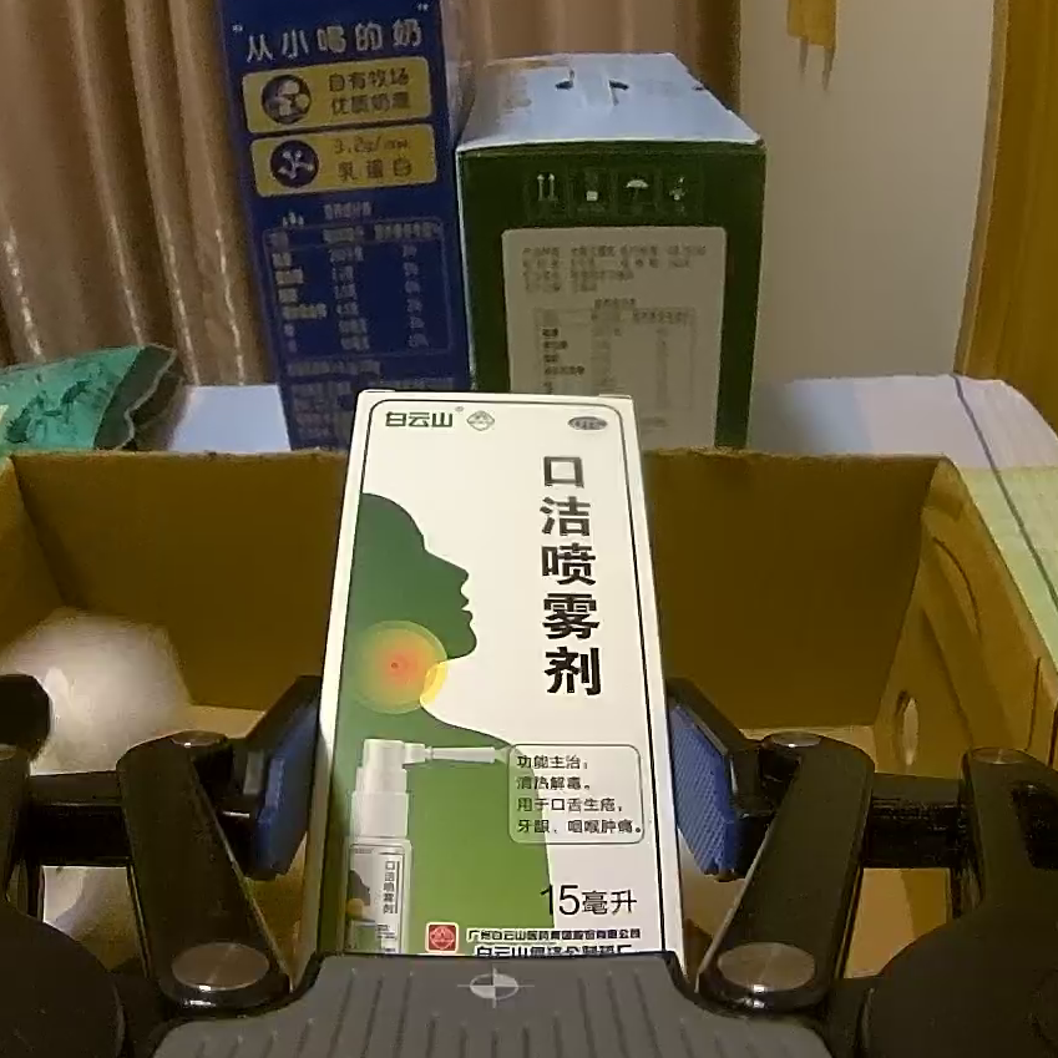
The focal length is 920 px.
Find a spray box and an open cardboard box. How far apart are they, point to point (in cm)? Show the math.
Spray box: at (495, 673), depth ~ 11.5 cm
Open cardboard box: at (906, 586), depth ~ 28.8 cm
Difference across the image ~ 14.1 cm
Depth difference = 28.8 - 11.5 = 17.3 cm
Distance = sqrt(difference across the image**2 + depth difference**2) = sqrt(14.1**2 + 17.3**2) = 22.3 cm
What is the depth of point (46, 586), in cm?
32.5
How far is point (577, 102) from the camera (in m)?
0.405
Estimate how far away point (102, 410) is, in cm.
50.5
